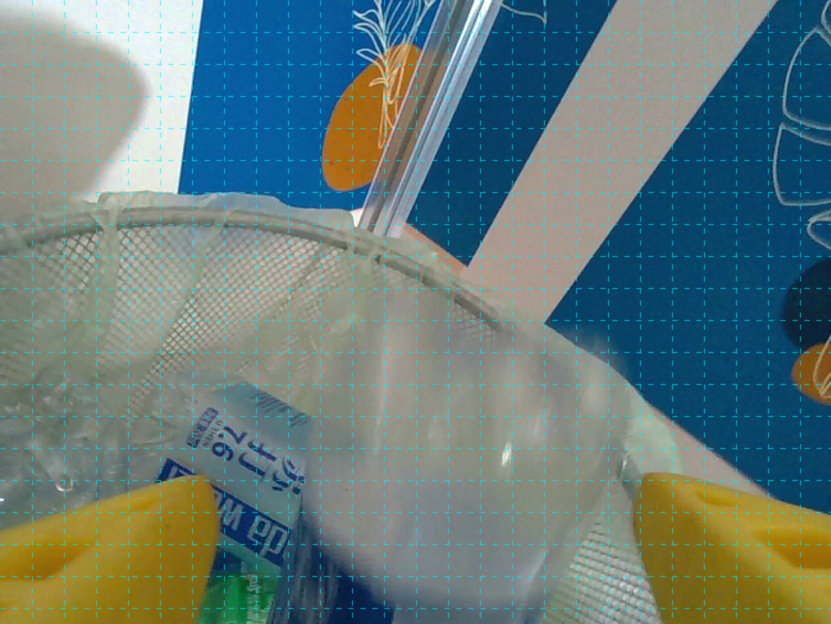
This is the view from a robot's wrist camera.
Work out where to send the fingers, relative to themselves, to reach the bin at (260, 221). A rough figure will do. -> 72 mm left, 10 mm up, 152 mm forward
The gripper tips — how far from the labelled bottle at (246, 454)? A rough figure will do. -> 135 mm
